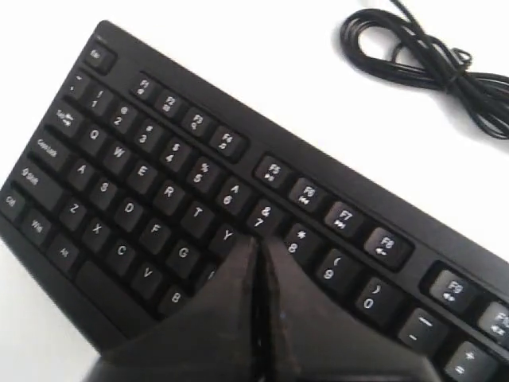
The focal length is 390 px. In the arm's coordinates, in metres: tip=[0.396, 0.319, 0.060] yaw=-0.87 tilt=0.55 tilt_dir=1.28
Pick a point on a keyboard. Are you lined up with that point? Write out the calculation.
Keyboard: pixel (145, 169)
Where the gripper would land: (294, 264)
Gap right in the image ≈ -0.078 m
Gap up in the image ≈ 0.044 m
Image right, in the arm's axes = (cos(yaw), sin(yaw)) = (cos(-0.87), sin(-0.87)) = (0.645, -0.764)
Image up, in the arm's axes = (-sin(yaw), cos(yaw)) = (0.764, 0.645)
Move = gap right × image right + gap up × image up = -0.078 × (0.645, -0.764) + 0.044 × (0.764, 0.645) = (-0.017, 0.088) m
Target = tip + move = (0.396, 0.319) + (-0.017, 0.088) = (0.379, 0.407) m
Distance to move = √((-0.017)² + 0.088²) = 0.090 m
Lined up (within 0.02 m)? 0.090 ≥ 0.02, so no
